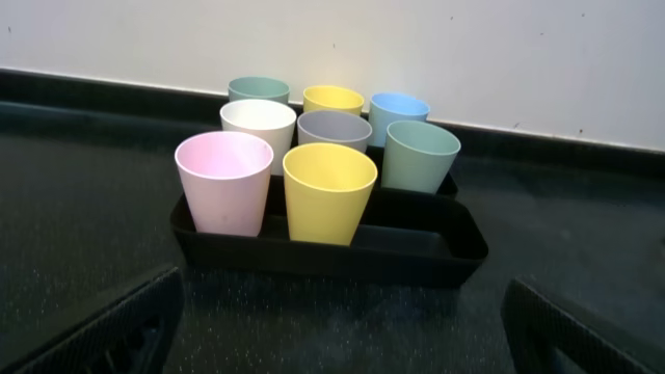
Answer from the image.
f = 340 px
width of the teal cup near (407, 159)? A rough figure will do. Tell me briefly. Side to side, the width of the teal cup near (407, 159) is about 7 cm.
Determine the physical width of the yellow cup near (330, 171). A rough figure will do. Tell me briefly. The breadth of the yellow cup near (330, 171) is about 6 cm.
